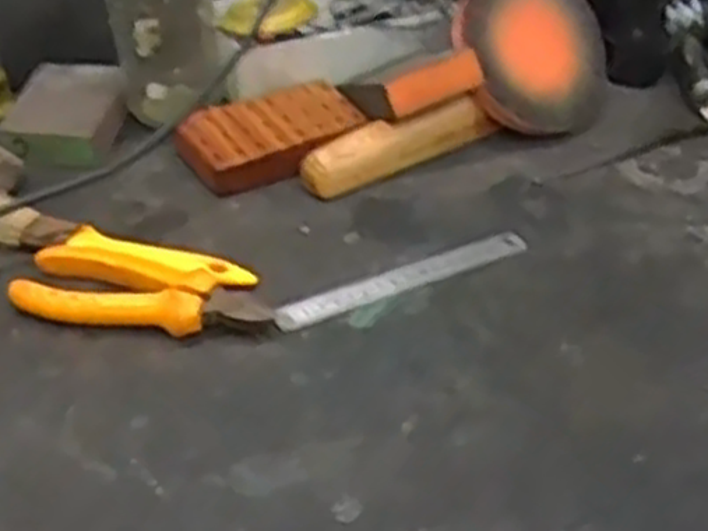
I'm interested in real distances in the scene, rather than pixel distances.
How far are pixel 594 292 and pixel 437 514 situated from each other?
194 millimetres

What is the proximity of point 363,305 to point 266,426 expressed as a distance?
120 millimetres

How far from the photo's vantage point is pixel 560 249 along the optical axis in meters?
0.65

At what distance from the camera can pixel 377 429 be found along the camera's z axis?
0.53 meters

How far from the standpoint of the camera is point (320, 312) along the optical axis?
0.61 meters

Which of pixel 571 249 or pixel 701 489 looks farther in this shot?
pixel 571 249

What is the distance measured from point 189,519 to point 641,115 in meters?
0.47

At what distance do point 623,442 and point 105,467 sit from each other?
261 mm

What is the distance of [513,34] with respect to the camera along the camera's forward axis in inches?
29.37

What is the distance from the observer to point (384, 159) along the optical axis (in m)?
0.71

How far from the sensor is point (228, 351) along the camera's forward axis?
57.4 centimetres

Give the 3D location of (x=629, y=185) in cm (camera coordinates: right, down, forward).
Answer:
(18.7, -5.3, 71.4)

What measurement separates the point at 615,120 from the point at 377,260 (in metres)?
0.24

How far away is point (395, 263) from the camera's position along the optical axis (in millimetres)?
636

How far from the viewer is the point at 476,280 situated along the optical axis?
0.62 meters

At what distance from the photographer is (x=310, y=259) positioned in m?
0.66

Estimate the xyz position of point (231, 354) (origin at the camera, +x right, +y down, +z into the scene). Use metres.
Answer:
(-0.068, 0.050, 0.572)

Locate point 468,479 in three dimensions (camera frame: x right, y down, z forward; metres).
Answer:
(0.057, 0.106, 0.504)

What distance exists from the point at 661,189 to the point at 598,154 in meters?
0.06
